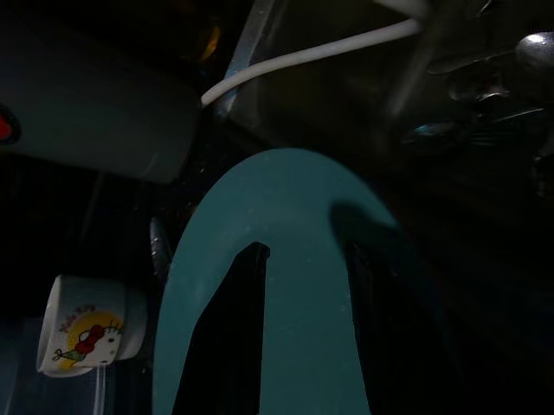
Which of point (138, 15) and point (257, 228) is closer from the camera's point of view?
point (257, 228)

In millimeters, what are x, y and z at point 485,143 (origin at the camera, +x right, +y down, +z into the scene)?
(204, -58, 343)

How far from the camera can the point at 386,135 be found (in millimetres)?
414

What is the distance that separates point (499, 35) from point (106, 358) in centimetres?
49.7

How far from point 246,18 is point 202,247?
24.3cm

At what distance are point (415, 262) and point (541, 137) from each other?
0.969 ft

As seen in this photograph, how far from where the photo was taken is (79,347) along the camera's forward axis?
11.95 inches

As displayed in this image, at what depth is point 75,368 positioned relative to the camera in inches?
12.64

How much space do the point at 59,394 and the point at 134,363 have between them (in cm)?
8.2

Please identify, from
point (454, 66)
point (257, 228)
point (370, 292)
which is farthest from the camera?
point (454, 66)

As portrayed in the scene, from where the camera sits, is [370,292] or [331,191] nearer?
[370,292]

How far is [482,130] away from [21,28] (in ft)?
1.346

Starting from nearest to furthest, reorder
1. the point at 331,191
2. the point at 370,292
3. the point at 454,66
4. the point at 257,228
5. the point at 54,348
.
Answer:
the point at 370,292, the point at 331,191, the point at 257,228, the point at 54,348, the point at 454,66

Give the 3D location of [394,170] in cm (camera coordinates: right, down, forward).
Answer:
(12.8, -3.6, 38.6)

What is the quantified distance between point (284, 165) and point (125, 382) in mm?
331

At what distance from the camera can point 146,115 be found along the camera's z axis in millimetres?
318

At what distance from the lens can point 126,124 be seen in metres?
0.310

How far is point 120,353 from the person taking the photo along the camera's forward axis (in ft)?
1.085

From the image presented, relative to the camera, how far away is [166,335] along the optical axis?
10.30 inches

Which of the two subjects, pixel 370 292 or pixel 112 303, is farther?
pixel 112 303

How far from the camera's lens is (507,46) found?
1.122ft

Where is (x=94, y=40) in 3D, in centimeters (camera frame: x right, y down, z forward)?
(-16.3, -14.5, 31.1)

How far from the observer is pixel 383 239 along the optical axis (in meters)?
0.106
